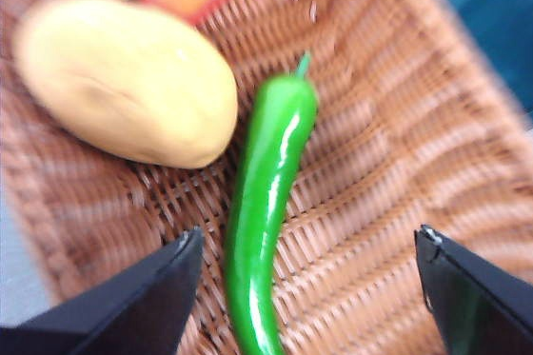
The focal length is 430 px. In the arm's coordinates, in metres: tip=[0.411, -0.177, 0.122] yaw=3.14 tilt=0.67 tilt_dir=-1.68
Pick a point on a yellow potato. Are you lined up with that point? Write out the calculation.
Yellow potato: pixel (124, 82)
Where the gripper would land, going straight down: (296, 261)
Error right in the picture ≈ -0.074 m
Error up in the picture ≈ 0.068 m
Picture right, in the arm's axes = (cos(yaw), sin(yaw)) = (cos(3.14), sin(3.14)) = (-1.000, 0.002)
Picture up, in the arm's axes = (-sin(yaw), cos(yaw)) = (-0.002, -1.000)
Move = error right × picture right + error up × picture up = -0.074 × (-1.000, 0.002) + 0.068 × (-0.002, -1.000) = (0.074, -0.068) m
Goal = tip + move = (0.411, -0.177) + (0.074, -0.068) = (0.485, -0.245) m
Distance to move = √(0.074² + (-0.068)²) = 0.100 m
Lined up (within 0.02 m)? 0.100 ≥ 0.02, so no
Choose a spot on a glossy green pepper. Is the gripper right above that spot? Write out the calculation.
Glossy green pepper: pixel (266, 211)
Where the gripper would land, going straight down: (296, 261)
Error right in the picture ≈ -0.016 m
Error up in the picture ≈ 0.021 m
Picture right, in the arm's axes = (cos(yaw), sin(yaw)) = (cos(3.14), sin(3.14)) = (-1.000, 0.002)
Picture up, in the arm's axes = (-sin(yaw), cos(yaw)) = (-0.002, -1.000)
Move = error right × picture right + error up × picture up = -0.016 × (-1.000, 0.002) + 0.021 × (-0.002, -1.000) = (0.016, -0.021) m
Goal = tip + move = (0.411, -0.177) + (0.016, -0.021) = (0.427, -0.198) m
Distance to move = √(0.016² + (-0.021)²) = 0.026 m
Lined up (within 0.02 m)? 0.026 ≥ 0.02, so no
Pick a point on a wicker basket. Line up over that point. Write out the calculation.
Wicker basket: pixel (399, 164)
Where the gripper would land, going straight down: (296, 261)
Error right in the picture ≈ 0.059 m
Error up in the picture ≈ 0.053 m
Picture right, in the arm's axes = (cos(yaw), sin(yaw)) = (cos(3.14), sin(3.14)) = (-1.000, 0.002)
Picture up, in the arm's axes = (-sin(yaw), cos(yaw)) = (-0.002, -1.000)
Move = error right × picture right + error up × picture up = 0.059 × (-1.000, 0.002) + 0.053 × (-0.002, -1.000) = (-0.059, -0.053) m
Goal = tip + move = (0.411, -0.177) + (-0.059, -0.053) = (0.352, -0.230) m
Distance to move = √((-0.059)² + (-0.053)²) = 0.079 m
Lined up already (within 0.02 m)? 0.079 ≥ 0.02, so no
